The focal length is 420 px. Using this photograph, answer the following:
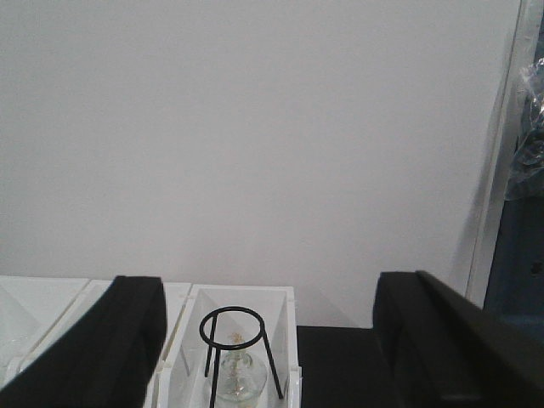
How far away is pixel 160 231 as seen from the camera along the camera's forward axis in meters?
0.70

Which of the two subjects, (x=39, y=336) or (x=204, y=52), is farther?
(x=204, y=52)

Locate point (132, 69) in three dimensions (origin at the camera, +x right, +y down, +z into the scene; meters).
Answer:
(-0.205, -0.180, 0.623)

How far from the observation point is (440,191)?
65.4 cm

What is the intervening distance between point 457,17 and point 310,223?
361 mm

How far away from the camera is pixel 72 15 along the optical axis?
603mm

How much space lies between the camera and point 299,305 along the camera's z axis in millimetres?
735

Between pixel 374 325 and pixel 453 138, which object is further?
pixel 453 138

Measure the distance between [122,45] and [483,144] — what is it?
54.6 centimetres

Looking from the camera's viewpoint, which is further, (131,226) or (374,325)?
(131,226)

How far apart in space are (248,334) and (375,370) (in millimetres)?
209

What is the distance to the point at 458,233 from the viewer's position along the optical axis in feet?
2.21

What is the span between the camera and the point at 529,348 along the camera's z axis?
76mm

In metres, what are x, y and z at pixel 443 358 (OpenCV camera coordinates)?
(0.032, 0.031, 0.080)

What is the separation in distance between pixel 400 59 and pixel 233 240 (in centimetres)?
37.8

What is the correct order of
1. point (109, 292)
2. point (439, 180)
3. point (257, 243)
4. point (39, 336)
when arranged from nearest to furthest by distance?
point (109, 292) < point (39, 336) < point (439, 180) < point (257, 243)

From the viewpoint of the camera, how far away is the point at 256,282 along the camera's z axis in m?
0.72

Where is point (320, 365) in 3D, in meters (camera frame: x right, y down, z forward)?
(0.074, 0.269, 0.654)

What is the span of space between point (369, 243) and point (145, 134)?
395mm

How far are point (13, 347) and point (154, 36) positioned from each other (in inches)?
20.09

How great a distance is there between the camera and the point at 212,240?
701mm

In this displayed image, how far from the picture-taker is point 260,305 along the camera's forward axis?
649 mm

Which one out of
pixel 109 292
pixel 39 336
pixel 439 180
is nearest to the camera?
pixel 109 292
